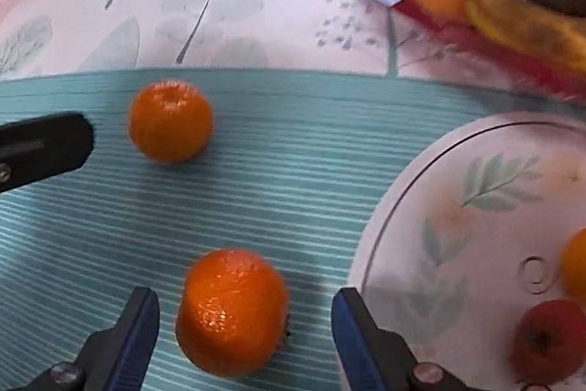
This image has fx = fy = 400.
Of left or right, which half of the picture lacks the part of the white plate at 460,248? left
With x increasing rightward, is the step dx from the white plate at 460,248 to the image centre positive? no
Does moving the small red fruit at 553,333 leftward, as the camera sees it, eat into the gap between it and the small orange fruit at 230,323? yes
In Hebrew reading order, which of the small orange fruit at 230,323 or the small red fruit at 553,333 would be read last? the small orange fruit
